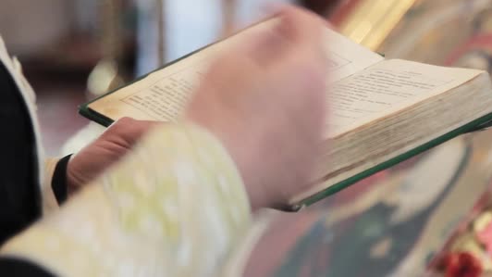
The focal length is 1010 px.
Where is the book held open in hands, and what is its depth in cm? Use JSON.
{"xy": [358, 107], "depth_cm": 71.7}
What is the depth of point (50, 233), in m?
0.53
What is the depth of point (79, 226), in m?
0.54
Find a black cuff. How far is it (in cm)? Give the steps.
Location: (60, 180)
Endpoints: (59, 205), (64, 157)
Apparent span = sqrt((64 - 59)^2 + (205 - 157)^2) = 48 px
Physical span: about 3.5 cm
Distance from the camera = focal length * physical span / apparent span = 1010 * 3.5 / 48 = 73.6 cm
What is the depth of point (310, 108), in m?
0.57
